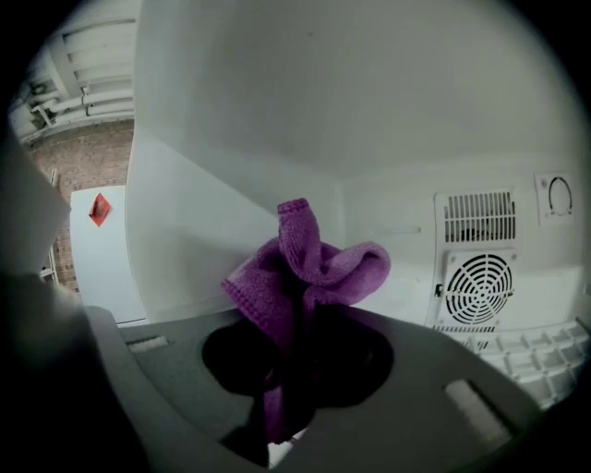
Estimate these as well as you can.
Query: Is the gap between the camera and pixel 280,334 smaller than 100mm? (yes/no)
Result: yes
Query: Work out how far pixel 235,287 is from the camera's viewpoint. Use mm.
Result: That's 76mm.
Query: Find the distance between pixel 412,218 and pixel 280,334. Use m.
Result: I get 0.153m.
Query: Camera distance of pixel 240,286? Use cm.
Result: About 7.7cm from the camera.
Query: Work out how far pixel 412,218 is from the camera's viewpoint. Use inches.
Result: 4.6in, roughly.
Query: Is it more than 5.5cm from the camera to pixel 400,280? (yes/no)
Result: yes
